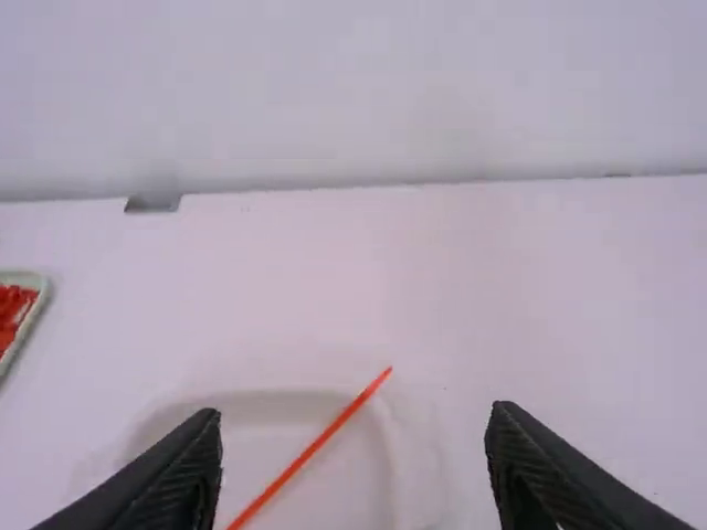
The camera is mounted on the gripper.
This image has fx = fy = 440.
Which direction and how far sideways to align the fingertips with the white bowl seen at [365, 411]? Answer in cm. Leave out the unit. Count right as positive. Answer: 0.6
Estimate the distance between the camera and the white bowl seen at [365, 411]. Answer in cm. Leave out the unit. Answer: 32.3
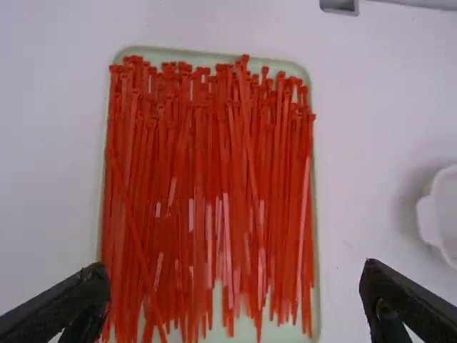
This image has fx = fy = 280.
Which direction and how far sideways to align the fingertips with the dish seen at [443, 214]? Answer in cm. Leave out the unit. Count right as positive. Answer: 30.0
Estimate the distance between the camera and the dish seen at [443, 214]. Answer in cm. Leave out the unit. Answer: 39.7
